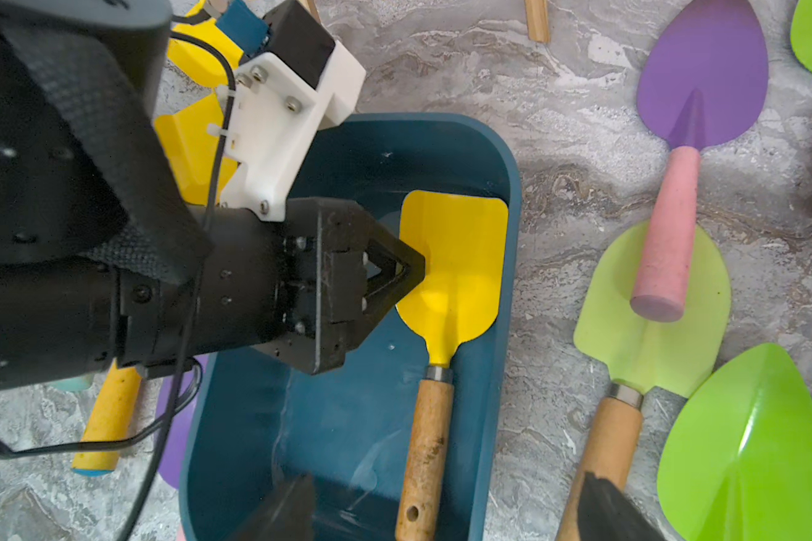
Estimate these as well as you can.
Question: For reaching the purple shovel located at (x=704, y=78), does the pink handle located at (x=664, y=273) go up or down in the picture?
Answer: Up.

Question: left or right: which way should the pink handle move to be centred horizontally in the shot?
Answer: Left.

